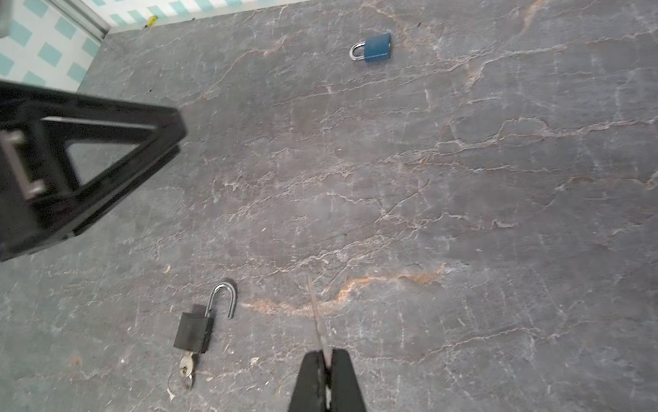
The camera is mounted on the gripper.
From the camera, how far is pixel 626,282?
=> ~20 cm
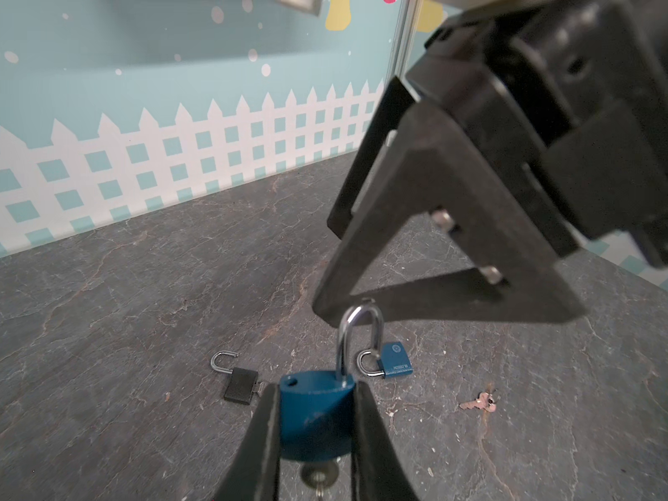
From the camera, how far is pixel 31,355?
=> ~30 cm
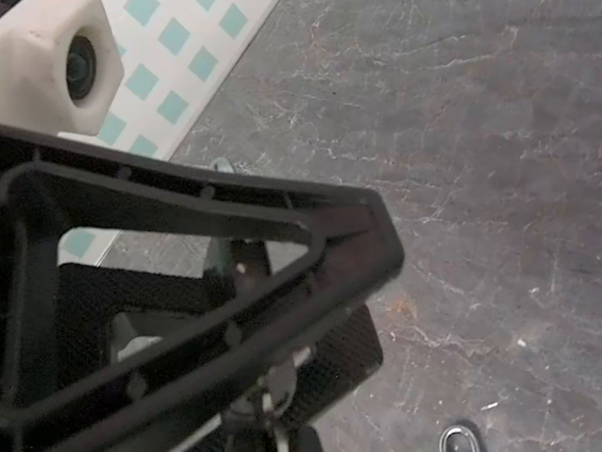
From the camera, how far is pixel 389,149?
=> ~41 cm
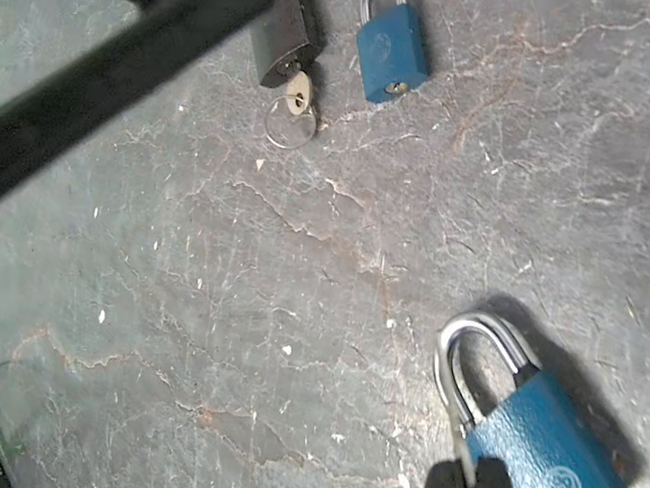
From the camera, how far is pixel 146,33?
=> ~10 cm
